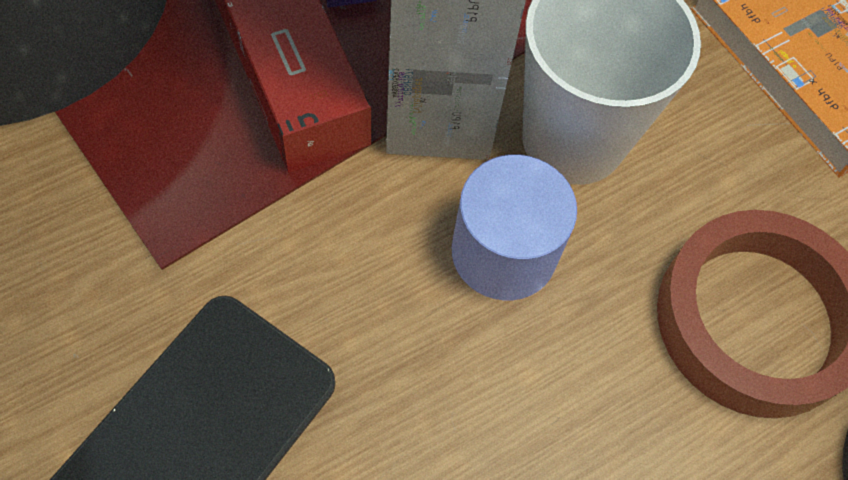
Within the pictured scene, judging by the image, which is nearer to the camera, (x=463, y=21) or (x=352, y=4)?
(x=463, y=21)

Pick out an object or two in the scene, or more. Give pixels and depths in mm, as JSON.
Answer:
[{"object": "cylinder", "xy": [512, 226], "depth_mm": 436}]

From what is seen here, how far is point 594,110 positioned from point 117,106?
256 millimetres

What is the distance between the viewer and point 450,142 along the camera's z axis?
0.493m

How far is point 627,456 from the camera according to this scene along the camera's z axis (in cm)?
44.6

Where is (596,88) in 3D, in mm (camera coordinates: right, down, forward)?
(94, -83, 517)

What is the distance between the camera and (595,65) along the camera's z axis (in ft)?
1.655

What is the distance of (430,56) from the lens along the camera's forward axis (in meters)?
0.427

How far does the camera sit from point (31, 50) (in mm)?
459

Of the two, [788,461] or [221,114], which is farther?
[221,114]

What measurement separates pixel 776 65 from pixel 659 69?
9.4 centimetres

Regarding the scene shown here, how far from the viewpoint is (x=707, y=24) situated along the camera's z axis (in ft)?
1.829

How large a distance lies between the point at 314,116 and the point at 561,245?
0.451 feet

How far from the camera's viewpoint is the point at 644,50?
47.8cm

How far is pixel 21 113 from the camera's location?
1.627 feet

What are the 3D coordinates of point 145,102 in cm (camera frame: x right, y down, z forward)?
(-15.0, -7.4, 51.2)

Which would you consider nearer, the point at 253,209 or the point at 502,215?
the point at 502,215

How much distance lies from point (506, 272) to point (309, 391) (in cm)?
10.7
